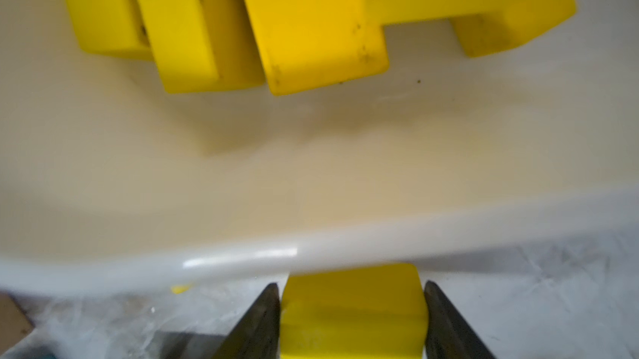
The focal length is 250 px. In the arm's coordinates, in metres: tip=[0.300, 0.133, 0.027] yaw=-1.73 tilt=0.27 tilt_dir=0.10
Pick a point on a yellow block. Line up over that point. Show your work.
Yellow block: pixel (351, 323)
Where the gripper would land: (353, 296)
Error right in the picture ≈ 0.001 m
Error up in the picture ≈ 0.003 m
Picture right, in the arm's axes = (cos(yaw), sin(yaw)) = (cos(-1.73), sin(-1.73)) = (-0.159, -0.987)
Picture up, in the arm's axes = (-sin(yaw), cos(yaw)) = (0.987, -0.159)
Move = error right × picture right + error up × picture up = 0.001 × (-0.159, -0.987) + 0.003 × (0.987, -0.159) = (0.003, -0.001) m
New position = tip + move = (0.300, 0.133) + (0.003, -0.001) = (0.303, 0.132) m
Distance to move = √(0.003² + (-0.001)²) = 0.003 m
Lined up to begin with (within 0.02 m)? 0.003 < 0.02, so yes
